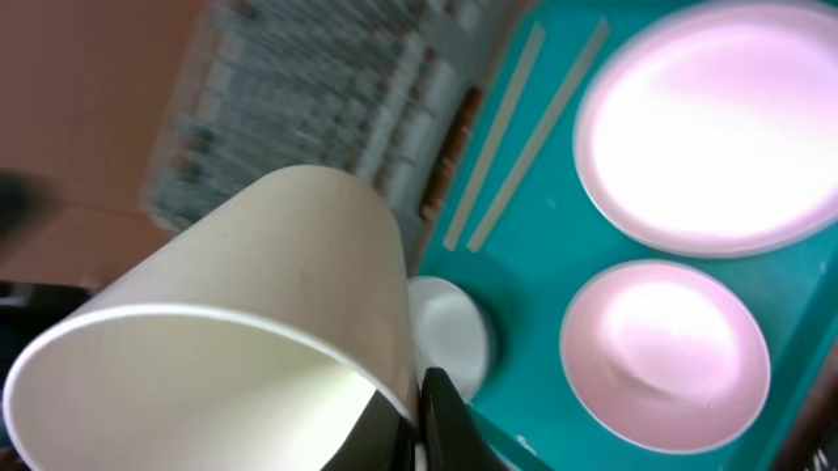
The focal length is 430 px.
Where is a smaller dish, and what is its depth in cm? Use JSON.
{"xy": [668, 364], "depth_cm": 30.0}
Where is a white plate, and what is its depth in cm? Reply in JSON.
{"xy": [705, 144], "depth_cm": 31.4}
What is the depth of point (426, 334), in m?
0.44
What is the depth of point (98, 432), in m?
0.10
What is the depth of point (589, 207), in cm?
36.2
